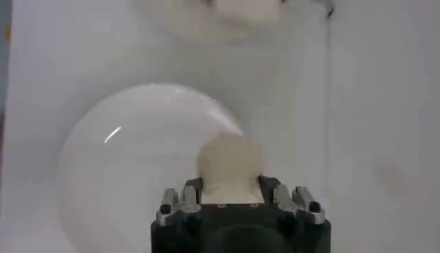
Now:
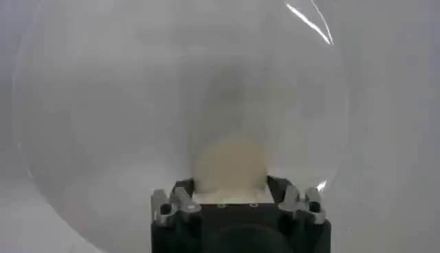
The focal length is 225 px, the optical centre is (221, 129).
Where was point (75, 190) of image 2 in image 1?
[79, 223]
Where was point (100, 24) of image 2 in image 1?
[111, 128]
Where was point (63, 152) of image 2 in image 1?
[77, 201]
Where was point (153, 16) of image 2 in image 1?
[143, 125]
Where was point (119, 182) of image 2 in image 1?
[106, 220]
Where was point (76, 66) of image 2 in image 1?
[94, 151]
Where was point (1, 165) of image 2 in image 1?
[36, 204]
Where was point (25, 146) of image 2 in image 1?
[57, 196]
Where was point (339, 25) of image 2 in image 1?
[254, 134]
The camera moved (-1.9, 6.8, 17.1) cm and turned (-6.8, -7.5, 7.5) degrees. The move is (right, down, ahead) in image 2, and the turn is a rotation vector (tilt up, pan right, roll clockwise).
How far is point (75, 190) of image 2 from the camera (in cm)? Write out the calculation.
In image 1: (79, 223)
Lens distortion: small
With the camera's turn undone = (79, 223) rotated by (6.8, 7.5, -7.5) degrees = (132, 202)
Parallax in x = 132 - 75 = 57 px
Pixels from centre = 132 - 221 = -89 px
Depth = (focal length * move right - pixels from centre * move ahead) / parallax = (225 * (-1.9) - (-89) * 17.1) / 57 = (-427.5 - (-1521.9)) / 57 = 1094.4 / 57 = 19.2 cm
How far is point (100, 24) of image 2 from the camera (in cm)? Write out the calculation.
In image 1: (111, 128)
Lens distortion: small
With the camera's turn undone = (111, 128) rotated by (6.8, 7.5, -7.5) degrees = (144, 114)
Parallax in y = 114 - 24 = 90 px
Pixels from centre = 114 - 129 = -15 px
Depth = (focal length * move down - pixels from centre * move ahead) / parallax = (225 * 6.8 - (-15) * 17.1) / 90 = (1530 - (-256.5)) / 90 = 1786.5 / 90 = 19.9 cm
